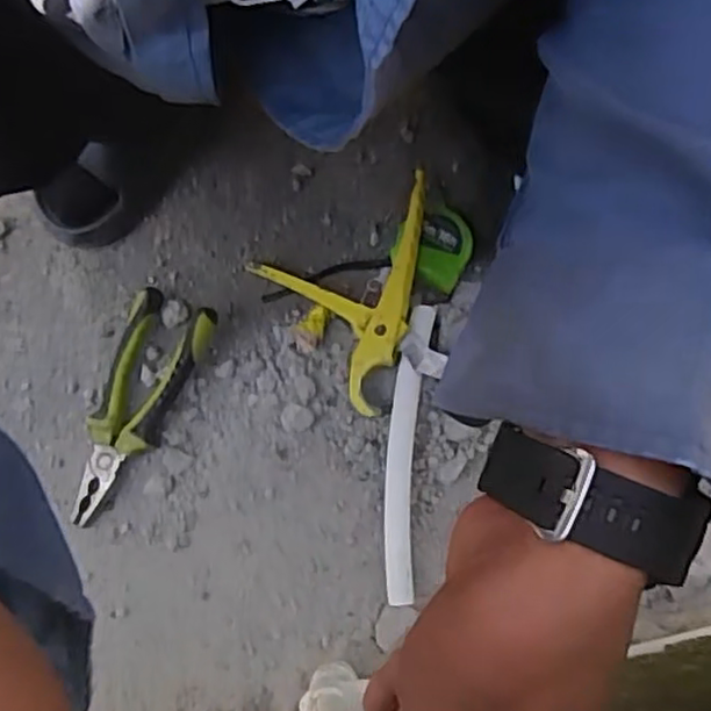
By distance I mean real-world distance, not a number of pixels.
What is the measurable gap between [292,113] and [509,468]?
224 millimetres

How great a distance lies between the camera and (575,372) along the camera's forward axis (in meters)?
0.22

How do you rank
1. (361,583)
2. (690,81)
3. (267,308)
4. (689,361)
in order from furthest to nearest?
(267,308) → (361,583) → (690,81) → (689,361)

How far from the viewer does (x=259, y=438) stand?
24.59 inches

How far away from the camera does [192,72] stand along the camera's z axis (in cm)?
32.6

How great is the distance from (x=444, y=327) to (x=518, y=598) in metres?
0.43

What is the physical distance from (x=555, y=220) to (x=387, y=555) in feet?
1.30

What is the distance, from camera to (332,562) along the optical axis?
605mm

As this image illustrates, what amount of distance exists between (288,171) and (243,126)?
6.6cm

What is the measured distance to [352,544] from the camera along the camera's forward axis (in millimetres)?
609

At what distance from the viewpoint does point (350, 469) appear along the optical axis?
2.040 feet

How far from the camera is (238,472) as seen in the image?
2.026 ft

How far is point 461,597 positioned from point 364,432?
40.5 centimetres

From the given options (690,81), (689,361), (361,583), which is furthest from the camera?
(361,583)

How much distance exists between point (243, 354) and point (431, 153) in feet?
0.83

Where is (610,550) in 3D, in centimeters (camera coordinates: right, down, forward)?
(6.9, 5.3, 20.7)

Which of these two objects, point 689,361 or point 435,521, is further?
point 435,521

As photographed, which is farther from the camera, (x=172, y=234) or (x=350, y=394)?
(x=172, y=234)

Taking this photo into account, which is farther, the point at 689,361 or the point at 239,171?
the point at 239,171

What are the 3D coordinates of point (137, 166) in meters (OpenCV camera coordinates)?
(-0.193, -0.167, 0.674)

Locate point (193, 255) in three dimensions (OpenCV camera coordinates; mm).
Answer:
(-144, -89, 674)

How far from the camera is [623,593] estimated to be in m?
0.21

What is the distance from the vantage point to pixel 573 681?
206 millimetres
